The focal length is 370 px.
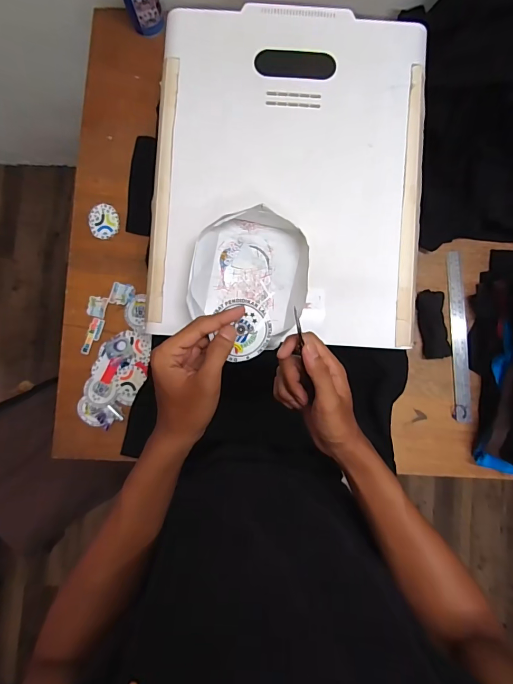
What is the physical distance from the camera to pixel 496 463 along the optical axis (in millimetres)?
661

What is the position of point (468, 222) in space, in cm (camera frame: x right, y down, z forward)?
(38.6, -21.9, 65.9)

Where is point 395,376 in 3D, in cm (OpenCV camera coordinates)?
(25.3, 6.1, 67.3)

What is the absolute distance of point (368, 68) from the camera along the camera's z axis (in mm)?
544

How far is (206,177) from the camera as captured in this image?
0.553 metres

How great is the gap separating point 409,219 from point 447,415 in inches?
15.28

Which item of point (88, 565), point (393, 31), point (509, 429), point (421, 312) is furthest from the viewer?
point (421, 312)

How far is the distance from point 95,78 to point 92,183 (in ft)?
0.738

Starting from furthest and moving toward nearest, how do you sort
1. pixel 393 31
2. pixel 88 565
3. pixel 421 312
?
pixel 421 312
pixel 393 31
pixel 88 565

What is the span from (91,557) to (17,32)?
2.003 meters

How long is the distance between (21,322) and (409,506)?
1.671 metres

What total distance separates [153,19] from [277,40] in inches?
12.87

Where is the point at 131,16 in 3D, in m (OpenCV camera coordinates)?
(-0.242, -0.633, 0.698)

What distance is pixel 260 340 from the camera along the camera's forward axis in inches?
14.77

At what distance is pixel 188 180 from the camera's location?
1.811ft

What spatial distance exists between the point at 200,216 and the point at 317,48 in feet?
1.034

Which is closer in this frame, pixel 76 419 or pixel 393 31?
pixel 393 31

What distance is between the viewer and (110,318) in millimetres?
719

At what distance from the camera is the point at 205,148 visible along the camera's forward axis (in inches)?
21.82

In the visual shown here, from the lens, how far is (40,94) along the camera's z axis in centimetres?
161.8

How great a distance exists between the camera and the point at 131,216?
723 mm

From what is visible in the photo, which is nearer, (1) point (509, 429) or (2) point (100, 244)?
(1) point (509, 429)

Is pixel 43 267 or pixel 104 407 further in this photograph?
pixel 43 267
